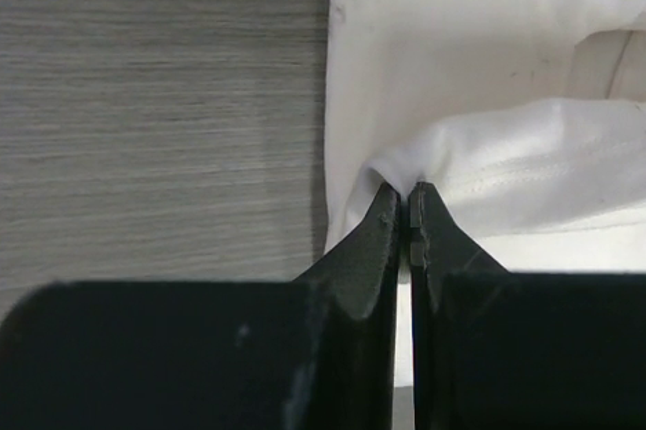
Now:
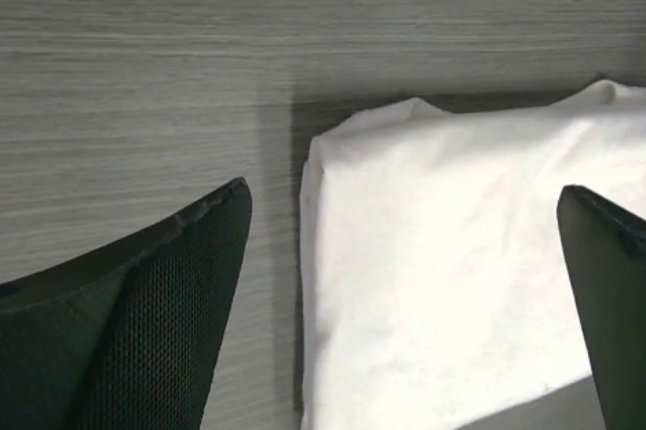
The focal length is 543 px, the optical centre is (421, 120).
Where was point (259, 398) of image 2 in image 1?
[304, 253]
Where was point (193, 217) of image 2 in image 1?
on the gripper
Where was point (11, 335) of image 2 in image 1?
on the gripper
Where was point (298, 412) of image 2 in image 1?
hidden
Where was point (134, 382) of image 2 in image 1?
on the gripper
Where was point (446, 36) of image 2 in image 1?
out of view
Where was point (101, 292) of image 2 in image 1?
on the gripper
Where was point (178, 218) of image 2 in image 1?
on the gripper
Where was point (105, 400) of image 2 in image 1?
on the gripper
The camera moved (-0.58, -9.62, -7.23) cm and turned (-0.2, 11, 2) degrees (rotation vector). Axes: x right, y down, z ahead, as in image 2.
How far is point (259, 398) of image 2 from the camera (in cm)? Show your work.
Same point in image 1: (304, 253)
Lens distortion: small
With the camera's turn undone = (304, 253) rotated by (0.2, -11, -2) degrees = (194, 265)
Parallax in y = 265 - 398 = -133 px
Pixels from centre = 265 - 120 = 145 px
Depth = (focal length * move down - pixels from centre * move ahead) / parallax = (543 * (-9.62) - 145 * (-7.23)) / (-133) = (-5223.66 - (-1048.35)) / (-133) = -4175.31 / (-133) = 31.4 cm
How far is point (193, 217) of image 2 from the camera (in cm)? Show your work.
Same point in image 1: it moves with the camera, so can't triangulate
Depth: about 10.8 cm
